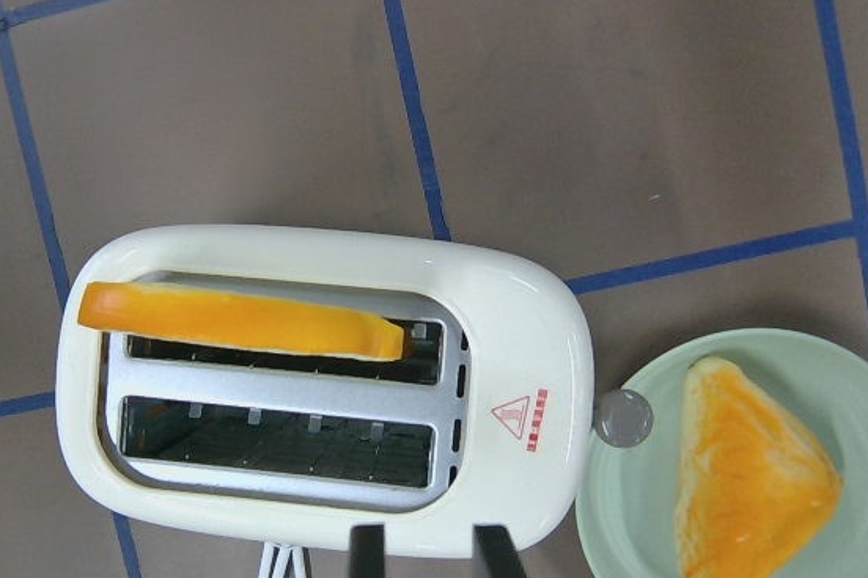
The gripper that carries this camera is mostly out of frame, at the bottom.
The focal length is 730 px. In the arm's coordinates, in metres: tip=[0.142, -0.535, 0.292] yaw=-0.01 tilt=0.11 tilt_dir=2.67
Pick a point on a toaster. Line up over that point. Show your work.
Toaster: at (285, 448)
Going straight down, the gripper lands at: (440, 437)
Error right in the image ≈ -0.071 m
Error up in the image ≈ -0.013 m
Image right, in the arm's axes = (cos(yaw), sin(yaw)) = (cos(-0.01), sin(-0.01)) = (1.000, -0.010)
Image up, in the arm's axes = (-sin(yaw), cos(yaw)) = (0.010, 1.000)
Move = error right × image right + error up × image up = -0.071 × (1.000, -0.010) + (-0.013) × (0.010, 1.000) = (-0.071, -0.012) m
Target = tip + move = (0.142, -0.535) + (-0.071, -0.012) = (0.071, -0.547) m
Distance to move = √((-0.071)² + (-0.012)²) = 0.072 m
Lined up before moving (within 0.02 m)? 0.072 ≥ 0.02, so no
